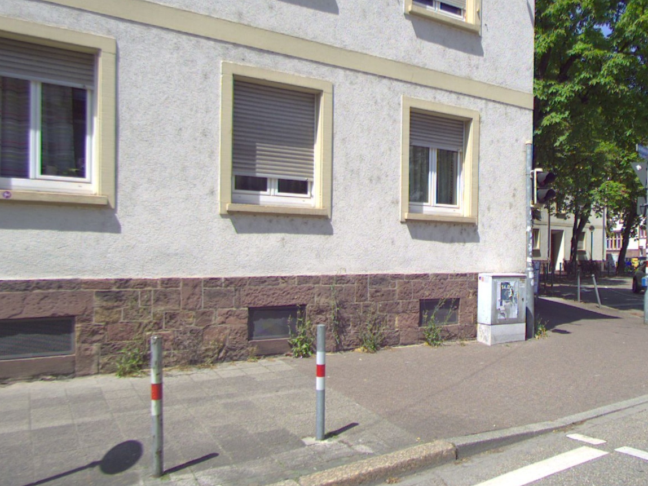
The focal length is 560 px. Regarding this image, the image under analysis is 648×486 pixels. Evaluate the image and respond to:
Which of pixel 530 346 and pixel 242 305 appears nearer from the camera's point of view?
pixel 242 305

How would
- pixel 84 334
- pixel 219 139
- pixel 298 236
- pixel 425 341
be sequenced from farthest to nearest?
pixel 425 341 > pixel 298 236 > pixel 219 139 > pixel 84 334

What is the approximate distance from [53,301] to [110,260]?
0.69m

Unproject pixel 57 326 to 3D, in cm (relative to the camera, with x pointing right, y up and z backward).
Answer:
(-279, -86, -632)

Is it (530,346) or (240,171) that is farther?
(530,346)

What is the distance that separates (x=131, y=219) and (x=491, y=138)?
565 cm

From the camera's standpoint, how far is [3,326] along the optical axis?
611 centimetres

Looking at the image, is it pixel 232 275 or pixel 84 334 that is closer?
pixel 84 334

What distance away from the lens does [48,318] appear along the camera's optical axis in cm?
626

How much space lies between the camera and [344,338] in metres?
7.79

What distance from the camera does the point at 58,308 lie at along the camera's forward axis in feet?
20.6

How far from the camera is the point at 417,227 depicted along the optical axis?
8.45m

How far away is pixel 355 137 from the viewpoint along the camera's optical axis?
7.95m

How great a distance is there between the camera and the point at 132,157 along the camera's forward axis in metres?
6.66

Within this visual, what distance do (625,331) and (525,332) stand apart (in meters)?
3.19

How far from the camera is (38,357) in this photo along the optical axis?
20.3ft

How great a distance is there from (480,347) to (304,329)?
110 inches

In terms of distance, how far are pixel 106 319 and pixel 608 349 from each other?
7214 millimetres

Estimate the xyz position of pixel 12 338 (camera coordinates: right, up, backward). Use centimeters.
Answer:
(-315, -95, -617)

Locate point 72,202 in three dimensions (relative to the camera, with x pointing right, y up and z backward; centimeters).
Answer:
(-267, 42, -641)

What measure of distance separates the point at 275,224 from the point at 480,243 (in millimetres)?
3563

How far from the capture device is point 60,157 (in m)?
6.79

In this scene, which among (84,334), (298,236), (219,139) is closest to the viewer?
(84,334)
